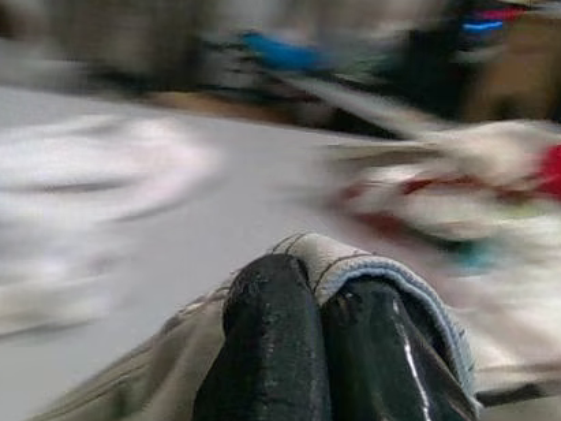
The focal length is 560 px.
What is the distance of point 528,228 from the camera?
0.549 metres

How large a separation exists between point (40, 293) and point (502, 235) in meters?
0.417

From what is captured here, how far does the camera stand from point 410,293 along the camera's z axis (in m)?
0.082

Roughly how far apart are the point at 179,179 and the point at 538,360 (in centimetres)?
36.1

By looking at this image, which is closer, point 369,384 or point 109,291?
point 369,384

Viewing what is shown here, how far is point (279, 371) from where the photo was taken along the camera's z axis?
0.199ft

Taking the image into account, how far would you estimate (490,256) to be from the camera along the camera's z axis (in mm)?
536

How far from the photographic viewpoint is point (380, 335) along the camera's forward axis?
6.8 centimetres

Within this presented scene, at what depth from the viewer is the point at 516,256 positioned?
1.717 ft

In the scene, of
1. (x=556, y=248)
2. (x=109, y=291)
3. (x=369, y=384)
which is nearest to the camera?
(x=369, y=384)

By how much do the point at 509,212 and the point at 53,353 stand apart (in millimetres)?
511

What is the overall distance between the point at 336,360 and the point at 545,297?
0.475 meters

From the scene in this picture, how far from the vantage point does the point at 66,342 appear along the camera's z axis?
31.0 centimetres

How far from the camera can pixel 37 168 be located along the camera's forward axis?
41.4cm

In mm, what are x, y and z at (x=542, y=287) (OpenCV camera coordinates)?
(231, 69, 492)

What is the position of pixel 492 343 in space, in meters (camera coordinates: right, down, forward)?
(0.165, 0.105, 0.433)

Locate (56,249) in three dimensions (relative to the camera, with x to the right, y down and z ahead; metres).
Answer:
(-0.141, 0.025, 0.344)

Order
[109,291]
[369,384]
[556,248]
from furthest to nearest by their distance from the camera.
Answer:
1. [556,248]
2. [109,291]
3. [369,384]

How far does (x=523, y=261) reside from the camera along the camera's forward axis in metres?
0.519

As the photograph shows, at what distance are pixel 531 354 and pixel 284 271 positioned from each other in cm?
40.9

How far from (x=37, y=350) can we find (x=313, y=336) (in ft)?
0.900

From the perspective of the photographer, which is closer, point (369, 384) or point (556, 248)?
point (369, 384)
